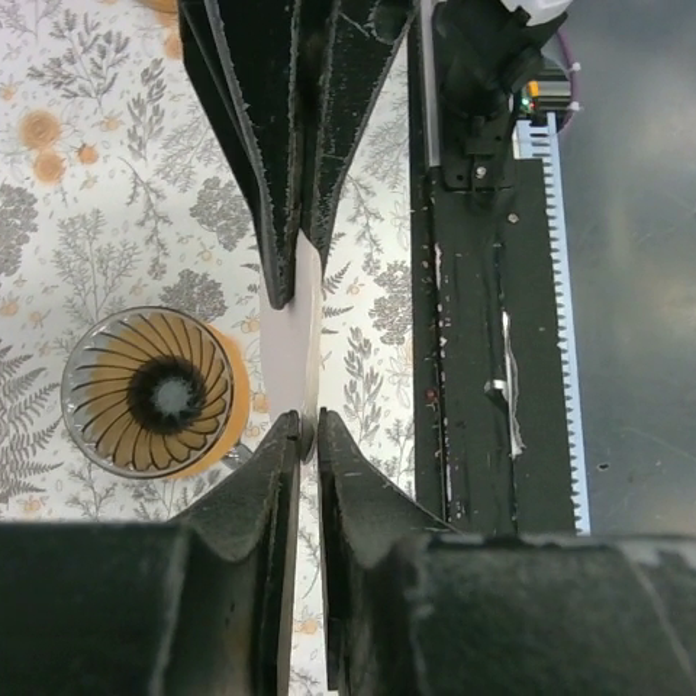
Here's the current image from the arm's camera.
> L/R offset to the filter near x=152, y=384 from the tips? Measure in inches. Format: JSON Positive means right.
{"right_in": -4.6}
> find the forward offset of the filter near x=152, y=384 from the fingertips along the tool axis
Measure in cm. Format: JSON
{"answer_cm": 17.4}
